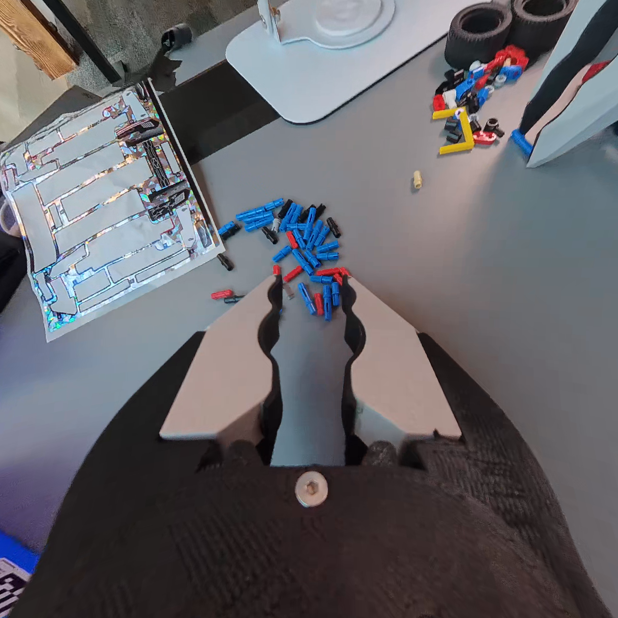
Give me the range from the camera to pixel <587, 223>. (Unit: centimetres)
16.5 cm

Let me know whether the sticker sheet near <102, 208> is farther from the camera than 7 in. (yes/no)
yes

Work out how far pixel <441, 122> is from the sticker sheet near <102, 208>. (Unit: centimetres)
28.6 cm

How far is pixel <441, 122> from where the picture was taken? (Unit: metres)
0.208 m

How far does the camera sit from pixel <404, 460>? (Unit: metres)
0.066 m

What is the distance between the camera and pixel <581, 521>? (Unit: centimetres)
12.7 cm

